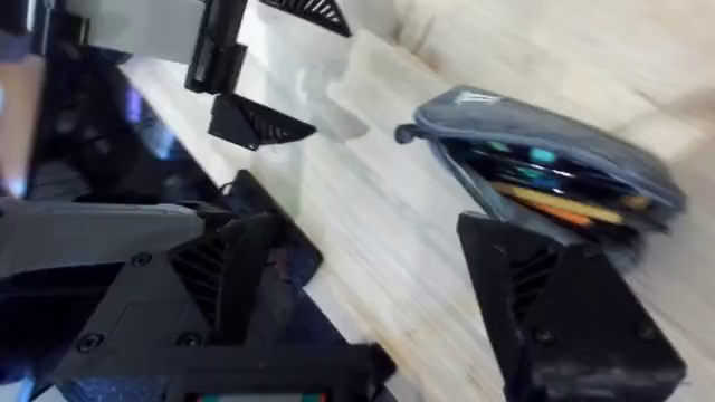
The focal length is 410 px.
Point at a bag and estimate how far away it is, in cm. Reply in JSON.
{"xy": [559, 168], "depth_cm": 35.8}
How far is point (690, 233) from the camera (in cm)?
34.3
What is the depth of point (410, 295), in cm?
50.8
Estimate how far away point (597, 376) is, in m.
0.096
